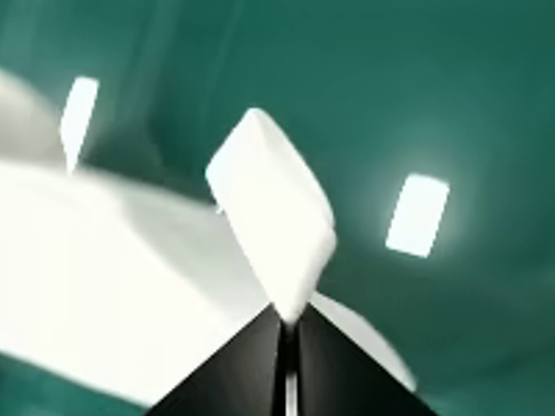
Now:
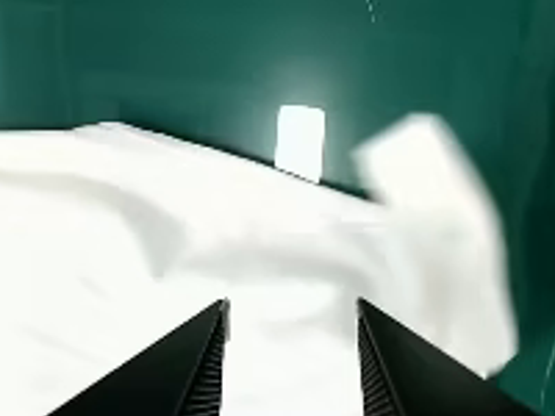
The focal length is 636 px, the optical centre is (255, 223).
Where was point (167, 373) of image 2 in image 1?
on the gripper
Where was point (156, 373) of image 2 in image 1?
on the gripper
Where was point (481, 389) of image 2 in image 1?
on the gripper
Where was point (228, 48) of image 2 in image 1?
out of view
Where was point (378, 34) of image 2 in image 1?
out of view
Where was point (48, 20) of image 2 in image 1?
out of view
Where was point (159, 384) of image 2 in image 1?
on the gripper
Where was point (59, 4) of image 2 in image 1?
out of view
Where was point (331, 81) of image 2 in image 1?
out of view
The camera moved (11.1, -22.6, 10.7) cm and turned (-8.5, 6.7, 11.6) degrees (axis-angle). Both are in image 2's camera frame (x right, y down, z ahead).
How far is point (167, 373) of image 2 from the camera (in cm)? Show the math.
In image 1: it moves with the camera, so can't triangulate
Estimated depth ≈ 12.1 cm
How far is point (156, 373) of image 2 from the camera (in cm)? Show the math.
In image 1: it moves with the camera, so can't triangulate
Estimated depth ≈ 12.1 cm
